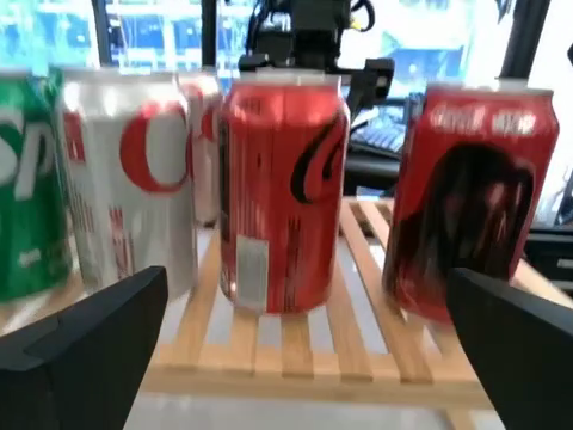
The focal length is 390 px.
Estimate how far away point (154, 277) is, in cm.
9.7
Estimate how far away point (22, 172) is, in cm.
18.9
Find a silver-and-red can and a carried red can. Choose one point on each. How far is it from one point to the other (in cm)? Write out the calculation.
Silver-and-red can: pixel (121, 112), depth ≈ 16.9 cm
Carried red can: pixel (482, 136), depth ≈ 16.4 cm
Offset in the image plane ≈ 15.7 cm
Depth offset = 16.9 - 16.4 = 0.5 cm
Distance = sqrt(offset in the image plane^2 + depth offset^2) = sqrt(15.7^2 + 0.5^2) = 15.7 cm
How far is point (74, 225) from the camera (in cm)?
19.7
